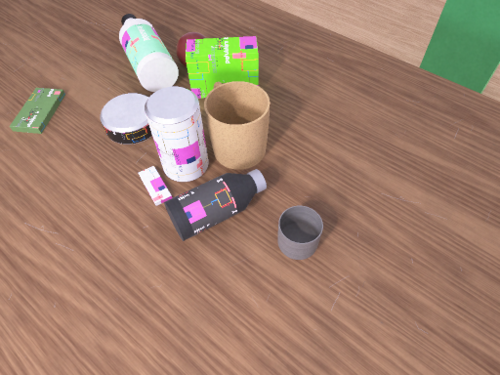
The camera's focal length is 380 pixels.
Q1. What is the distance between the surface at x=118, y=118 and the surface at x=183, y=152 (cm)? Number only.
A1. 14.9

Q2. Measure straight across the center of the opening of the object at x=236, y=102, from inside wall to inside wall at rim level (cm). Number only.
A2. 8.1

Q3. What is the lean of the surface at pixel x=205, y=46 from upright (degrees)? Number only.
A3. 90

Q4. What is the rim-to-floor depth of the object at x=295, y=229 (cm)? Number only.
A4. 3.9

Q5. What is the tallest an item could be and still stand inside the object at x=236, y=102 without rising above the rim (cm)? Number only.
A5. 8.7

